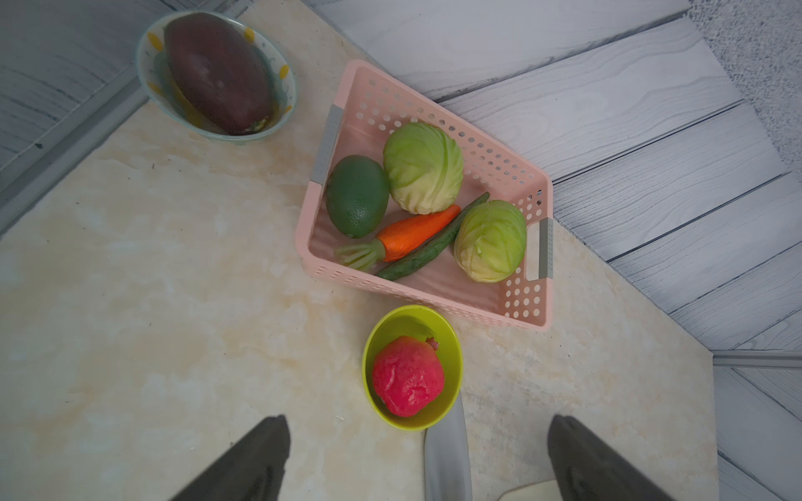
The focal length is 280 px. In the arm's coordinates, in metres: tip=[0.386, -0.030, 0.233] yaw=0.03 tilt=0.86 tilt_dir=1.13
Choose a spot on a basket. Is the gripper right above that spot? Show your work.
Basket: pixel (434, 299)
Going straight down, the gripper lands at: (308, 372)
Offset right in the picture ≈ 0.102 m
Offset up in the picture ≈ 0.063 m
Picture right, in the arm's axes = (cos(yaw), sin(yaw)) = (cos(0.03), sin(0.03)) = (1.000, 0.030)
Picture up, in the arm's axes = (-sin(yaw), cos(yaw)) = (-0.030, 1.000)
Move = offset right · picture right + offset up · picture up = 0.102 · (1.000, 0.030) + 0.063 · (-0.030, 1.000) = (0.100, 0.066) m
Goal = tip + move = (0.386, -0.030) + (0.100, 0.066) = (0.486, 0.036) m
Length of the move = √(0.100² + 0.066²) = 0.120 m
Lined up (within 0.02 m)? 0.120 ≥ 0.02, so no
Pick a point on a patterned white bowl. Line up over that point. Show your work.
Patterned white bowl: pixel (150, 87)
Going straight down, the gripper lands at: (308, 372)
Offset right in the picture ≈ -0.147 m
Offset up in the picture ≈ 0.208 m
Picture right, in the arm's axes = (cos(yaw), sin(yaw)) = (cos(0.03), sin(0.03)) = (1.000, 0.030)
Picture up, in the arm's axes = (-sin(yaw), cos(yaw)) = (-0.030, 1.000)
Move = offset right · picture right + offset up · picture up = -0.147 · (1.000, 0.030) + 0.208 · (-0.030, 1.000) = (-0.153, 0.204) m
Goal = tip + move = (0.386, -0.030) + (-0.153, 0.204) = (0.233, 0.174) m
Length of the move = √((-0.153)² + 0.204²) = 0.255 m
Lined up already (within 0.02 m)? 0.255 ≥ 0.02, so no
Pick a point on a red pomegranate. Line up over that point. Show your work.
Red pomegranate: pixel (408, 377)
Going straight down, the gripper lands at: (308, 372)
Offset right in the picture ≈ 0.074 m
Offset up in the picture ≈ -0.002 m
Picture right, in the arm's axes = (cos(yaw), sin(yaw)) = (cos(0.03), sin(0.03)) = (1.000, 0.030)
Picture up, in the arm's axes = (-sin(yaw), cos(yaw)) = (-0.030, 1.000)
Move = offset right · picture right + offset up · picture up = 0.074 · (1.000, 0.030) + (-0.002) · (-0.030, 1.000) = (0.074, 0.000) m
Goal = tip + move = (0.386, -0.030) + (0.074, 0.000) = (0.460, -0.030) m
Length of the move = √(0.074² + 0.000²) = 0.074 m
Lined up already (within 0.02 m)? 0.074 ≥ 0.02, so no
